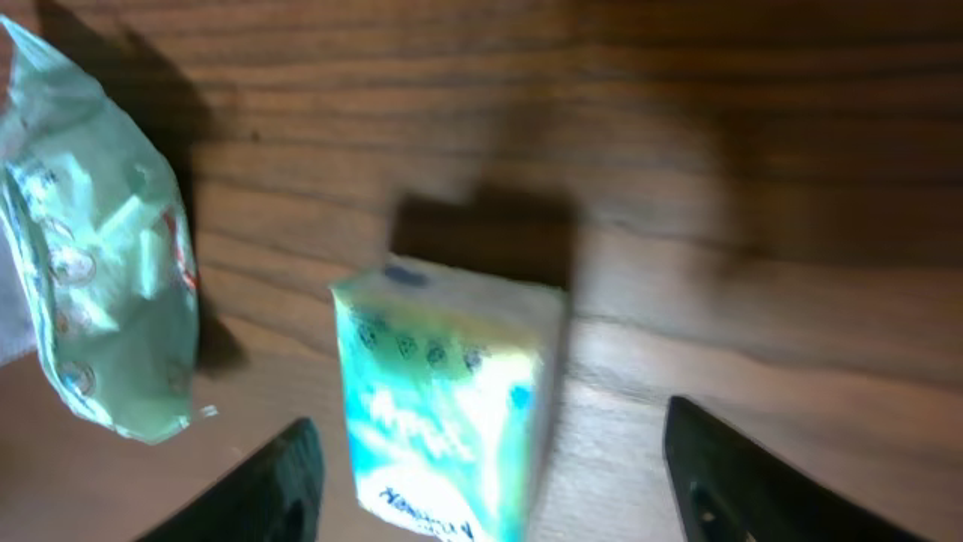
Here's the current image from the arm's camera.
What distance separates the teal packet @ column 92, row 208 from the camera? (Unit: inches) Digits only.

4.7

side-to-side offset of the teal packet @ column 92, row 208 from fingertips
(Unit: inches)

left 3.7

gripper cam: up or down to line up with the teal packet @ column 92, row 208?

up

